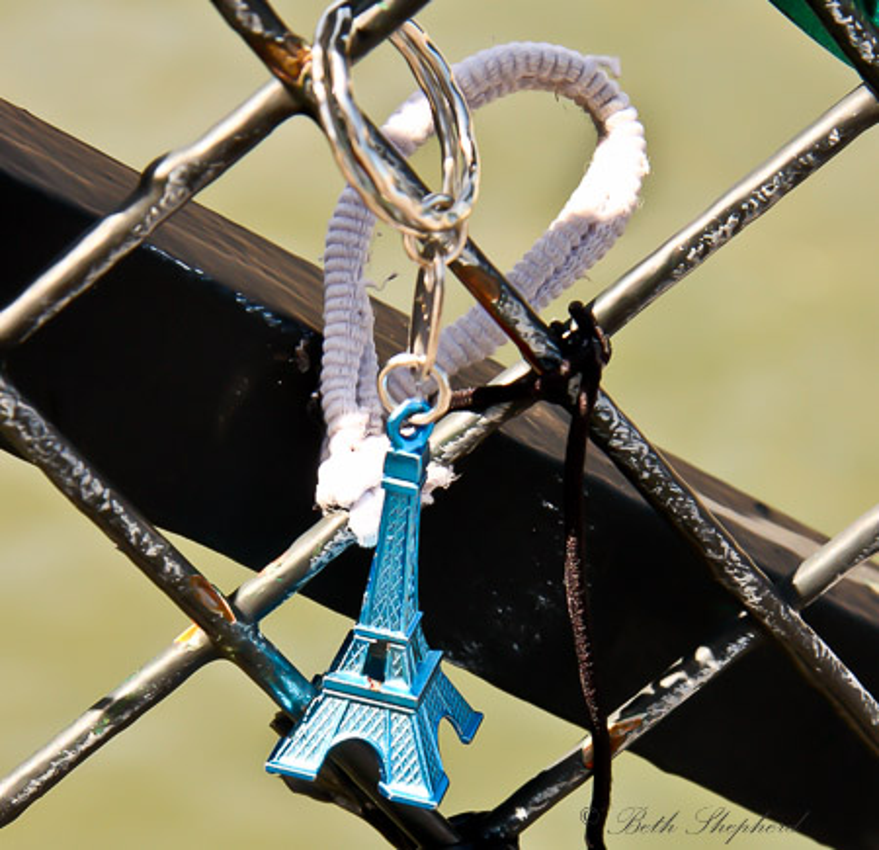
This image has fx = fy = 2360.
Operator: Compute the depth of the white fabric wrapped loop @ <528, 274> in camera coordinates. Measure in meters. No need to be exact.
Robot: 0.26 m.
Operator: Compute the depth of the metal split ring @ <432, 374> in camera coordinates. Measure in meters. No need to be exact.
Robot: 0.23 m.
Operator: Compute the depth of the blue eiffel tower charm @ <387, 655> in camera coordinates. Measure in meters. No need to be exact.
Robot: 0.24 m.
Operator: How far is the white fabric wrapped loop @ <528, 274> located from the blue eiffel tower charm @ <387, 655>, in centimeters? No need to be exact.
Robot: 5 cm.
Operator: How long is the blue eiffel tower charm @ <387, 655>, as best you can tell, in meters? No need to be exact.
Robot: 0.04 m.
